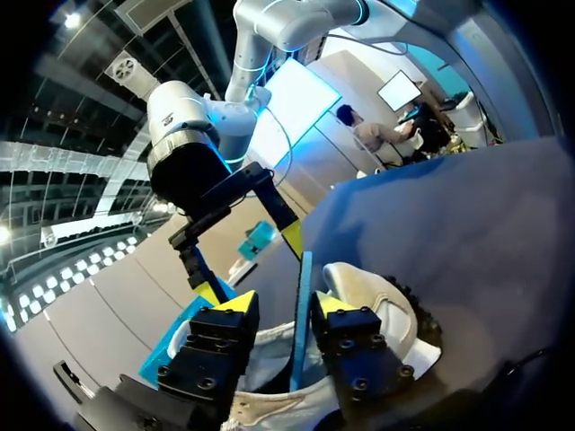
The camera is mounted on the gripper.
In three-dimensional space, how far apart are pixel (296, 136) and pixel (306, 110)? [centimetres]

It comes to 28.1 cm.

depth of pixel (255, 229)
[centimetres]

Roughly 162.4 cm from the viewpoint.

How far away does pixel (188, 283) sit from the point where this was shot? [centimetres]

Roughly 220.4 cm from the viewpoint.

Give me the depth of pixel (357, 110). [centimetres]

199.0 cm from the camera.

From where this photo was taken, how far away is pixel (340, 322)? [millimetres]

Roughly 73 mm from the viewpoint.

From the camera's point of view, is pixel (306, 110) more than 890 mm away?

yes

